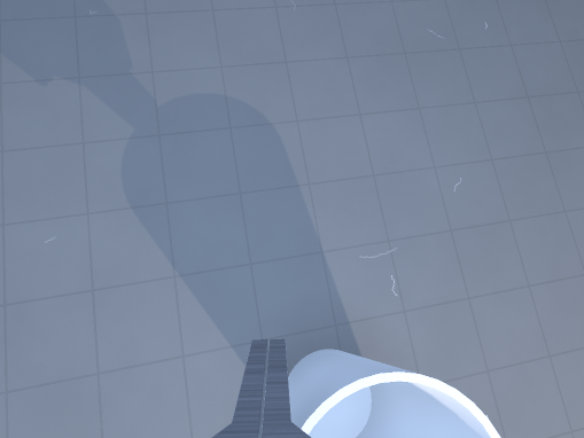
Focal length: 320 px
- Find which of point (239,282) and point (532,134) lies farther from the camera. Answer in a sentence.
- Point (532,134) sits farther back.
- what is distance of the cup seen at (378,403) to the camera
Answer in a sentence.
- Its depth is about 0.190 meters.
- I want the one farther from the camera, point (382,83) or point (25,209). Answer in a sentence.
- Point (382,83) is the farther one.
- What distance separates point (518,339) from the camera? Tell me briefly.
- Close to 0.221 meters.
- Tell me if point (553,414) is nearer to the camera than 0.4 meters. (yes/no)
- Yes.
- I want to know how far point (472,169) is from the camera. Answer in a sentence.
- It's about 0.242 meters away.
- What's the distance between point (553,414) and the cup seen at (378,403)? Answer in a sentence.
- My estimate is 0.128 meters.
- Taking depth into account, what's the distance between point (239,282) and point (382,83)? Tell me briefly.
- Best guess: 0.185 meters.
